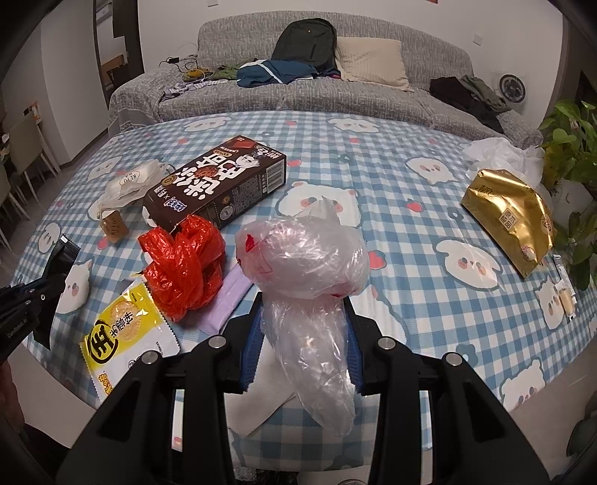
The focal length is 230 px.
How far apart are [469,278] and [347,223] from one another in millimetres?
159

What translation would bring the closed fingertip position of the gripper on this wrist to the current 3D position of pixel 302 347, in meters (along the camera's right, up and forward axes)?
(-0.002, -0.009, -0.036)

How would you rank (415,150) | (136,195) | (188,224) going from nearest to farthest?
1. (188,224)
2. (136,195)
3. (415,150)

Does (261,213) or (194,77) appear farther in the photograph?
(194,77)

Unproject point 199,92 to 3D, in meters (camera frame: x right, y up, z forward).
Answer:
(-0.486, 0.700, 0.820)

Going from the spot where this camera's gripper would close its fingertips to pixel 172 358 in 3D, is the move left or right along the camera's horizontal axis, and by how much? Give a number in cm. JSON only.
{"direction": "left", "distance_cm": 4.9}

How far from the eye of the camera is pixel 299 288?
9.1 centimetres

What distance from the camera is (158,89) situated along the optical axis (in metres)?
0.774

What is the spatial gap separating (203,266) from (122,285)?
0.333ft

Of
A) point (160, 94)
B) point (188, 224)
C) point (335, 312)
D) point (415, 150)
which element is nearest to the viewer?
point (335, 312)

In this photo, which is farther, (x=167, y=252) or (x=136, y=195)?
(x=136, y=195)

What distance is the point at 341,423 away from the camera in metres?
0.089

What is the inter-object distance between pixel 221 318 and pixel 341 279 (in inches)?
4.99

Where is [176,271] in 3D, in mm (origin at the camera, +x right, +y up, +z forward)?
(-89, -20, 142)

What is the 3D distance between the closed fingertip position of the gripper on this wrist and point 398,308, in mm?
106

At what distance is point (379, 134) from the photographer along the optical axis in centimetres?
41.8

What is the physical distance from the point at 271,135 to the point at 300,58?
3.357 ft

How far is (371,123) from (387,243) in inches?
13.85

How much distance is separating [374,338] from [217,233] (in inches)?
5.87

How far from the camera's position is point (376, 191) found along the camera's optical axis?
293 millimetres

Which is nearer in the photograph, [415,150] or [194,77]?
[415,150]

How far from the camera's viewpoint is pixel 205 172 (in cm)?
23.1

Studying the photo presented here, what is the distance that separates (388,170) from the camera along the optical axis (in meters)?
0.330

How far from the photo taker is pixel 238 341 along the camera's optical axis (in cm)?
7.7

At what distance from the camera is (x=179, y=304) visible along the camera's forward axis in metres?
0.147

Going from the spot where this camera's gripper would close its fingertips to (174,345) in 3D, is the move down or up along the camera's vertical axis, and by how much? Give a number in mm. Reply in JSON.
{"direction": "down", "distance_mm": 48}

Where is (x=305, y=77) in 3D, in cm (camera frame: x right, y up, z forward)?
(0.7, 82.0, 92.9)
